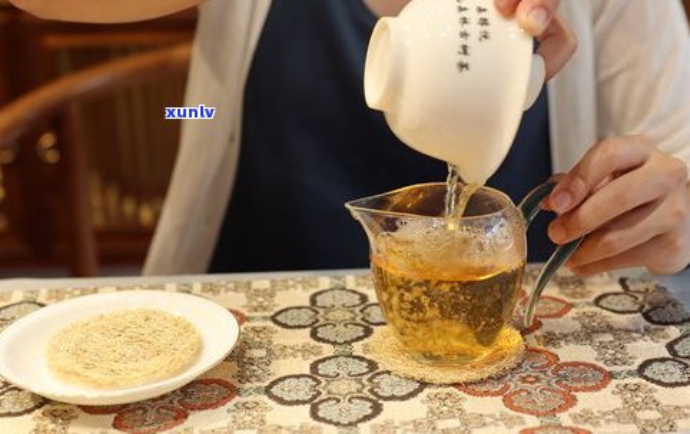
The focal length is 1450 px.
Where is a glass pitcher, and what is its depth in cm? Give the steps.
Position in the image: (451, 268)
Edge pixels: (345, 205), (534, 305)
Apparent size = √((534 - 345)² + (305 - 205)²) = 214 px
True size ≈ 11.0 cm
Distance from the camera = focal length × true size / apparent size = 1450 × 11.0 / 214 = 74.5 cm
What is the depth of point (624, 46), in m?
1.009
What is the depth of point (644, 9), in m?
0.983
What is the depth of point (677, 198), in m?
0.815
